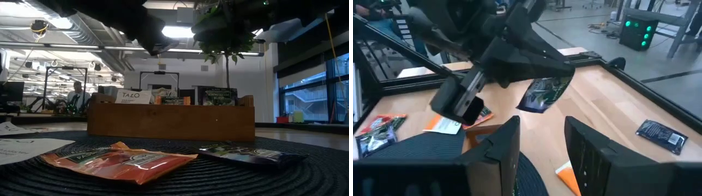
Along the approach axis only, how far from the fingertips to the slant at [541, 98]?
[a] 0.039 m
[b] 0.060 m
b

